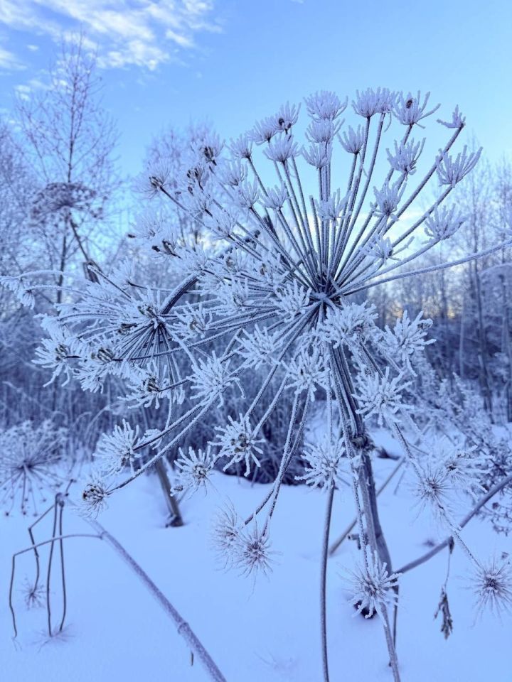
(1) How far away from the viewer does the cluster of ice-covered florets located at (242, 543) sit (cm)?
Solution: 41.8 centimetres
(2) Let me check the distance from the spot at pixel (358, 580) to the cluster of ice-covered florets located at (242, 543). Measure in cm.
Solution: 8.8 centimetres
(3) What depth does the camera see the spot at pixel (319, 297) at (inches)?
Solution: 18.9 inches
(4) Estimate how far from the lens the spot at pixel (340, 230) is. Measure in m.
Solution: 0.482 metres
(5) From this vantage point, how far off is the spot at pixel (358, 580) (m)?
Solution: 0.399 metres
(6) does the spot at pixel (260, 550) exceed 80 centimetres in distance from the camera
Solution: no
